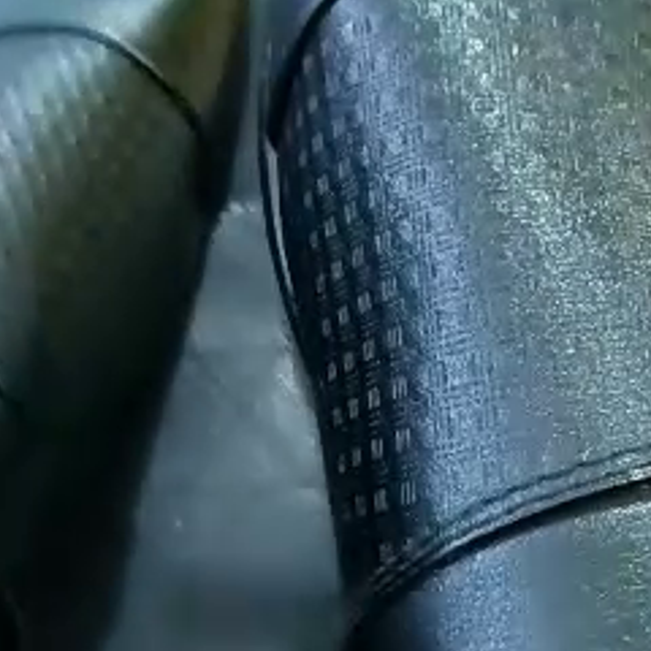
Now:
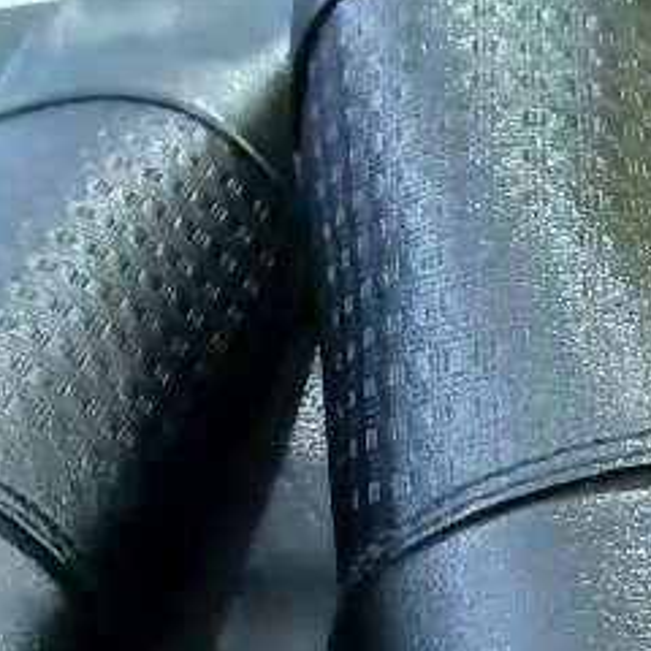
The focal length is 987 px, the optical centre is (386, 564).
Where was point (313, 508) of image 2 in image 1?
[216, 382]
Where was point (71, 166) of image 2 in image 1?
out of view
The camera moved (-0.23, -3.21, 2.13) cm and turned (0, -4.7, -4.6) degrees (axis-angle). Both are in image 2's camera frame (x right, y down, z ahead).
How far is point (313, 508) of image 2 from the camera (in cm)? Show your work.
In image 1: (216, 382)
Lens distortion: small
With the camera's turn undone = (216, 382) rotated by (0, 4.7, 4.6) degrees = (313, 374)
Shift in y = 374 - 508 = -134 px
Pixels from centre = 374 - 564 = -190 px
Depth = (focal length * move down - pixels from centre * move ahead) / shift = (987 * (-3.21) - (-190) * 2.13) / (-134) = (-3168.27 - (-404.7)) / (-134) = -2763.57 / (-134) = 20.6 cm
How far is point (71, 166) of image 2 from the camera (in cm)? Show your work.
In image 1: out of view, so can't triangulate
Estimated depth: about 14.6 cm
